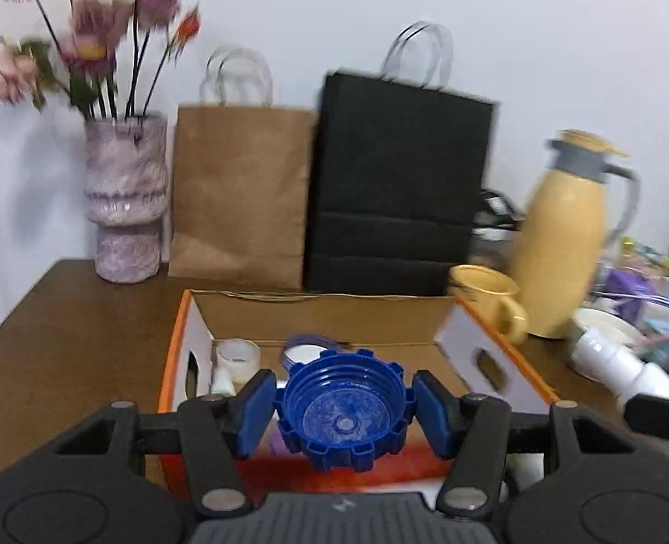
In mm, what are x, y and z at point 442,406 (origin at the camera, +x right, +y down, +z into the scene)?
(31, 38, 111)

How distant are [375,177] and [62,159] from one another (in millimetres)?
518

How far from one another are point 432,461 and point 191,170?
505 mm

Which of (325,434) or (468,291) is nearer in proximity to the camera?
(325,434)

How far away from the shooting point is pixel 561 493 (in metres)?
0.05

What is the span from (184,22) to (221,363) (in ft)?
1.16

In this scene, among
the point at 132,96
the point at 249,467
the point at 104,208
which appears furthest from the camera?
the point at 104,208

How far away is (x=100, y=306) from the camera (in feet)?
1.62

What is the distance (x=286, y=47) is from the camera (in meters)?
0.56

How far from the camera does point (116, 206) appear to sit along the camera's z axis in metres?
0.50

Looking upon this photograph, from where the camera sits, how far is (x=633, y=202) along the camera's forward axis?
30.92 inches

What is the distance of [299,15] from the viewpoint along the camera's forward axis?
0.55 metres

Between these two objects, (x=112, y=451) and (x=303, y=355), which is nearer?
(x=112, y=451)

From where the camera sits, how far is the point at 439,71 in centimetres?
61.6

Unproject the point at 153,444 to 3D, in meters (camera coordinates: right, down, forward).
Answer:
(-0.047, 0.044, 0.092)

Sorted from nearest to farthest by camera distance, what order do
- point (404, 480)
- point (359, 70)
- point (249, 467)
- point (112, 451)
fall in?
point (112, 451), point (249, 467), point (404, 480), point (359, 70)

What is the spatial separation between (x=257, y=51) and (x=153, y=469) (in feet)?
1.86

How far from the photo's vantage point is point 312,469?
251 mm

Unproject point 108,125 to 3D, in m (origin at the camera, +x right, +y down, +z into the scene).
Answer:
(-0.293, -0.189, 0.453)

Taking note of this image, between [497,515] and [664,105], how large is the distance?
1.10 metres

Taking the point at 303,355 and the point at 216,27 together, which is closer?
the point at 303,355

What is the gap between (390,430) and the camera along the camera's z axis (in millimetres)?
131

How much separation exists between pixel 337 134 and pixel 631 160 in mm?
707
